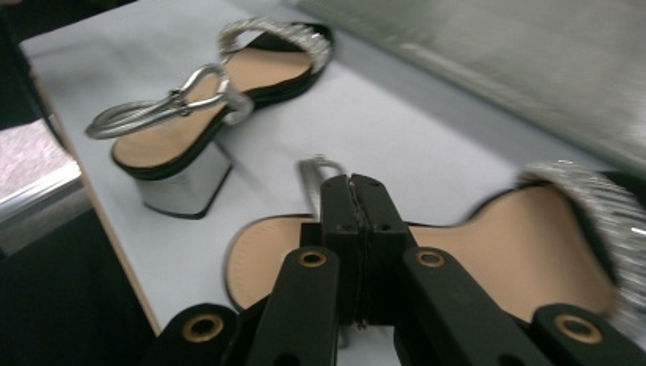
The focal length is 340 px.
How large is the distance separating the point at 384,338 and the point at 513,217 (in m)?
0.100

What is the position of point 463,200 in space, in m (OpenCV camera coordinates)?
(0.092, 0.011, 0.224)

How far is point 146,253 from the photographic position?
0.727ft

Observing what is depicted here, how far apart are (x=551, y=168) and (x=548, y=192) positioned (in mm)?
24

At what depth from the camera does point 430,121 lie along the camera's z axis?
271 millimetres

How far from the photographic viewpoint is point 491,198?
0.209 metres

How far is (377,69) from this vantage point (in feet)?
1.047

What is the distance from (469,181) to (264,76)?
18.7cm

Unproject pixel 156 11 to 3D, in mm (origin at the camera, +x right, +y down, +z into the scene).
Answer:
(-215, -220, 435)

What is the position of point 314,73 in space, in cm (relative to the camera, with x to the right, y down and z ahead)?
(-0.8, -9.9, 30.8)

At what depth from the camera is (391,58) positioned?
0.328 metres

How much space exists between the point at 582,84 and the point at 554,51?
4.9 centimetres

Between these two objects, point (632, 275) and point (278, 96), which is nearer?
point (632, 275)

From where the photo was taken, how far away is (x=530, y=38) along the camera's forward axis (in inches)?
12.89

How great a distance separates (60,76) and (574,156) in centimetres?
48.5

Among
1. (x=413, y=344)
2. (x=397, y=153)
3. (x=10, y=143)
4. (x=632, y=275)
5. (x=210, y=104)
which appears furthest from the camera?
(x=10, y=143)

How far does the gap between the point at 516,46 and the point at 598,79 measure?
7.3cm

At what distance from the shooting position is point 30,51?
401 millimetres

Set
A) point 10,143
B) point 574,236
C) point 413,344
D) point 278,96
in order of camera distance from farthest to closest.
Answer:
point 10,143
point 278,96
point 574,236
point 413,344

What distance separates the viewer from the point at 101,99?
330mm

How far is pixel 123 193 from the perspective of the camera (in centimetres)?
25.5

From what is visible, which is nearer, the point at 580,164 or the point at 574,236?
the point at 574,236

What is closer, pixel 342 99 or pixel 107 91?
pixel 342 99
